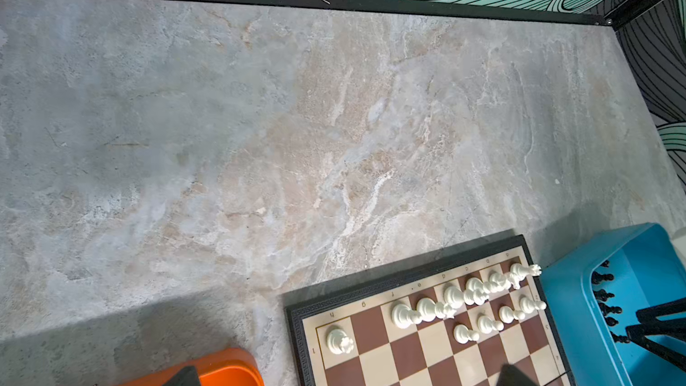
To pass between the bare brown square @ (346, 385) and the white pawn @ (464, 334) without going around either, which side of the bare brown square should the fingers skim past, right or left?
Right
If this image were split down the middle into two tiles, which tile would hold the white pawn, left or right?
Right
